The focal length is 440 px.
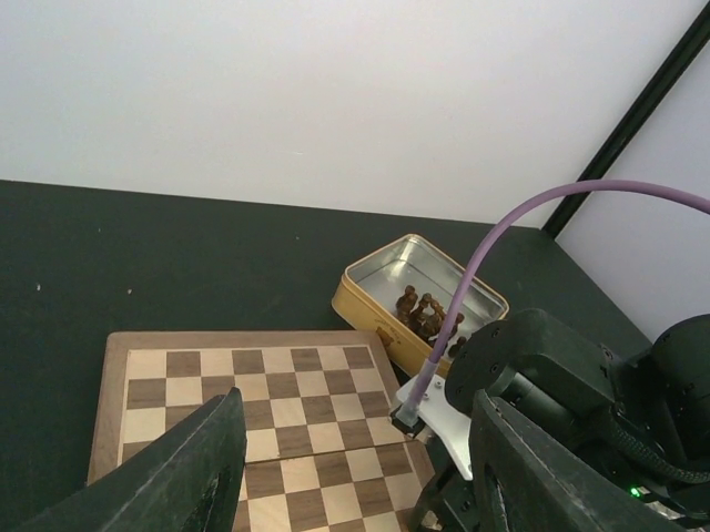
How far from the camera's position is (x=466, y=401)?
0.737ft

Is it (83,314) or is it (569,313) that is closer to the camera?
(83,314)

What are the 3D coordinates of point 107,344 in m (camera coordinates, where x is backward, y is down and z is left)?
(-0.404, 0.070, 0.234)

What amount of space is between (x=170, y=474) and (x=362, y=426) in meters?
0.39

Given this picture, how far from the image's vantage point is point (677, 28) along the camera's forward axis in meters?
0.74

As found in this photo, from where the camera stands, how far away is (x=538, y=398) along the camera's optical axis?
0.21m

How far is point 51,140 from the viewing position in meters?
0.56

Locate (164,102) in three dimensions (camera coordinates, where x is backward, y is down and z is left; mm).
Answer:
(-569, -220, 253)

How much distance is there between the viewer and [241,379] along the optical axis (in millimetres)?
419

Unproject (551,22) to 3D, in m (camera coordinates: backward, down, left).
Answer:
(-0.665, -0.382, -0.302)

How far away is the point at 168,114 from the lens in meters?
0.58

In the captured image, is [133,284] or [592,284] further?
[592,284]

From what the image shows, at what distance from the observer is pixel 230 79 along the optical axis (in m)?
0.57

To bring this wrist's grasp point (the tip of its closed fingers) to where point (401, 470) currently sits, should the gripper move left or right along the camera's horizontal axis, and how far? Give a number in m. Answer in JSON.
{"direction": "right", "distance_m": 0.041}

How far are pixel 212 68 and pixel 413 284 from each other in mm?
407

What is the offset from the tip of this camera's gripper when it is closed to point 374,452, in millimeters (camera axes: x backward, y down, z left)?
(-311, 139, -16)

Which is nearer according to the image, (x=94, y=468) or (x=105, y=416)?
(x=94, y=468)

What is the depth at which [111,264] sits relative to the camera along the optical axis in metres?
0.50

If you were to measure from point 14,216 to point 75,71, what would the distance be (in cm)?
18.8

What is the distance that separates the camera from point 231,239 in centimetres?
60.7

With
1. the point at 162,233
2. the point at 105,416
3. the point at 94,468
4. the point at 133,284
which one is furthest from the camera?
the point at 162,233

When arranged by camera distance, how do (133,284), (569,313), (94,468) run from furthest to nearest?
1. (569,313)
2. (133,284)
3. (94,468)

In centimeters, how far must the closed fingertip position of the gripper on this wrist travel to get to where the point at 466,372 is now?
16.1

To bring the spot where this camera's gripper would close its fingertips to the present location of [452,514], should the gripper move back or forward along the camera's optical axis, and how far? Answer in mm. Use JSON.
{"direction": "forward", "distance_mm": 175}

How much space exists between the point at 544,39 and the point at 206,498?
2.609 feet

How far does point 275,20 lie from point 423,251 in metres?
0.37

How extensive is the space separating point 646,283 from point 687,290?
0.07 m
